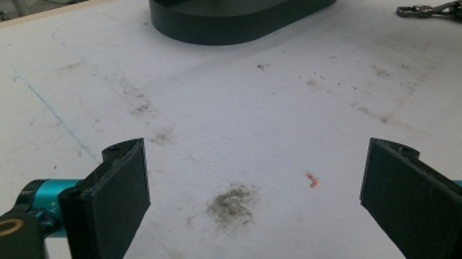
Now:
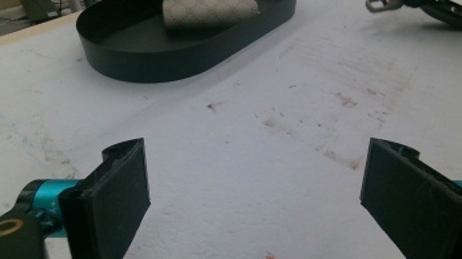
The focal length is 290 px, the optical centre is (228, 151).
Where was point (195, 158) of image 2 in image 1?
[247, 102]
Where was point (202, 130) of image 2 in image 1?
[252, 83]
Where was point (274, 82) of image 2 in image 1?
[316, 52]
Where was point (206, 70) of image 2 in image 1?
[255, 39]
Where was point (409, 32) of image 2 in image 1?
[447, 22]
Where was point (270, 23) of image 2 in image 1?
[315, 4]
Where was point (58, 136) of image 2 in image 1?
[132, 78]
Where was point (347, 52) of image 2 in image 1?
[385, 34]
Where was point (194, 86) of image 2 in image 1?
[245, 50]
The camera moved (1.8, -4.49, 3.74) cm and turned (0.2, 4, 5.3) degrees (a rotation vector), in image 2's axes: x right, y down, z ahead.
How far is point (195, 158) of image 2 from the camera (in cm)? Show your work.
Same point in image 1: (247, 102)
Lens distortion: small
Without the rotation = (247, 102) rotated by (-0.2, -4, -5.3) degrees = (222, 103)
Shift in y = 103 - 158 = -55 px
Pixels from centre = 103 - 151 = -48 px
Depth = (focal length * move down - pixels from centre * move ahead) / shift = (290 * (-4.49) - (-48) * 3.74) / (-55) = (-1302.1 - (-179.52)) / (-55) = -1122.58 / (-55) = 20.4 cm
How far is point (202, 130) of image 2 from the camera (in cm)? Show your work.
Same point in image 1: (252, 83)
Lens distortion: small
Without the rotation = (252, 83) rotated by (-0.2, -4, -5.3) degrees = (225, 83)
Shift in y = 83 - 130 = -47 px
Pixels from centre = 83 - 151 = -68 px
Depth = (focal length * move down - pixels from centre * move ahead) / shift = (290 * (-4.49) - (-68) * 3.74) / (-47) = (-1302.1 - (-254.32)) / (-47) = -1047.78 / (-47) = 22.3 cm
